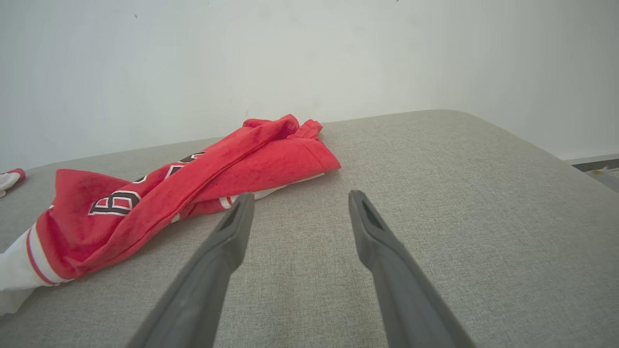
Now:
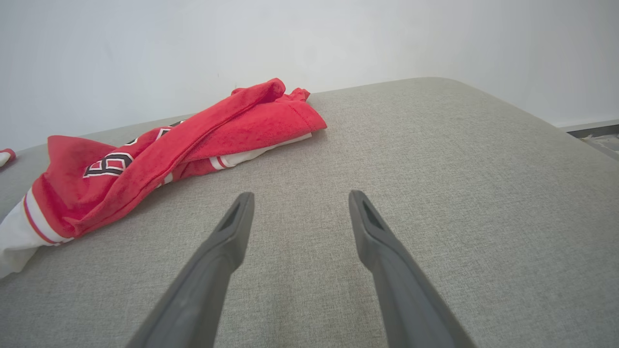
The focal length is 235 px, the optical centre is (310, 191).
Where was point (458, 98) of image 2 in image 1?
[475, 136]
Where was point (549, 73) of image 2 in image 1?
[563, 105]
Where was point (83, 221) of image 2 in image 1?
[85, 263]
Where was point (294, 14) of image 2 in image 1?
[308, 45]
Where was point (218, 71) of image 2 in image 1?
[231, 97]
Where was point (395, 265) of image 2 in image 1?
on the gripper
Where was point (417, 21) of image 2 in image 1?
[430, 53]
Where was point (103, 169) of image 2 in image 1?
[109, 207]
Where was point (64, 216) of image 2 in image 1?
[65, 256]
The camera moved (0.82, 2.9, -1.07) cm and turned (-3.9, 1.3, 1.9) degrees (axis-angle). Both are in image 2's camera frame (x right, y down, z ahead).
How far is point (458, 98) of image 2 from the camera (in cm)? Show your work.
Match in image 1: (475, 136)
Lens distortion: small
Corrected for the turn = (475, 136) rotated by (3.9, -1.3, -1.9) degrees = (468, 114)
Shift in y = 114 - 98 = 16 px
Pixels from centre = 114 - 191 = -77 px
Depth = (focal length × move down - pixels from centre × move ahead) / shift = (235 × 2.9 - (-77) × (-1.07)) / 16 = (681.5 - 82.39) / 16 = 599.11 / 16 = 37.4 cm
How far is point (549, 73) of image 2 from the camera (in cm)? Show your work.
Match in image 1: (563, 105)
Lens distortion: too large to triangulate
Estimated depth ≈ 66.1 cm
